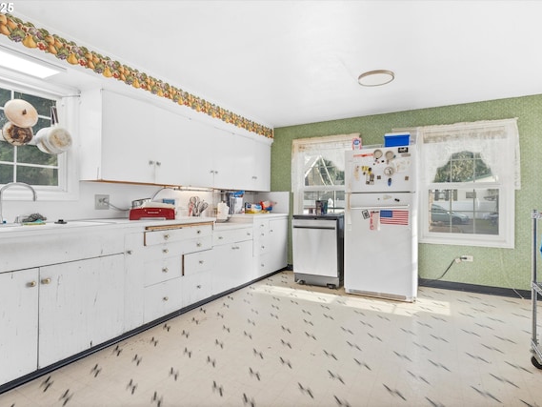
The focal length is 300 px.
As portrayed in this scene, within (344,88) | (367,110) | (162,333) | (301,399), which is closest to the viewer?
(301,399)

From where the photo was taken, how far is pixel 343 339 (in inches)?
98.0

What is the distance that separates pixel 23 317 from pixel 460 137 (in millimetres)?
4620

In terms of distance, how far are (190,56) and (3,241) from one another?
194 cm

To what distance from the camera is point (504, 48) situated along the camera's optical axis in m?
2.46

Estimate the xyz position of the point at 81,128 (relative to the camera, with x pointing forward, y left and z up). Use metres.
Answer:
(2.72, 1.68, 0.67)

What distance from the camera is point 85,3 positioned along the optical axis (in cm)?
195

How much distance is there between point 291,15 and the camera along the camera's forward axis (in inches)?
80.9

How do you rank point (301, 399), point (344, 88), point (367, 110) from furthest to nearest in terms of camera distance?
point (367, 110), point (344, 88), point (301, 399)

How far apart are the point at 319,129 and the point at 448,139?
179cm

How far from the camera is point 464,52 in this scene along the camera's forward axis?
254cm

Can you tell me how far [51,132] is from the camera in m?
2.44

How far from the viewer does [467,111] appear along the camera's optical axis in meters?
3.80

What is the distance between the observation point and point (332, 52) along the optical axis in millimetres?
2559

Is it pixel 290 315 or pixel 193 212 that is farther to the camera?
pixel 193 212

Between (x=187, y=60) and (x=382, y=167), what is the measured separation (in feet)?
7.75

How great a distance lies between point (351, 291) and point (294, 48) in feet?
9.05

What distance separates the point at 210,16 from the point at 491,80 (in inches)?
113

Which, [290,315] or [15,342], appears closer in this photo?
[15,342]

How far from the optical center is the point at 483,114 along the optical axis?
3.71 meters

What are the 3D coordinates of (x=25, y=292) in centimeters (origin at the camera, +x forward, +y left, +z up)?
(186, 148, -53)

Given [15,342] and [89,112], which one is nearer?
[15,342]

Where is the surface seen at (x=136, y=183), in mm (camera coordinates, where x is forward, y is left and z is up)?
(2996, 1315, 196)
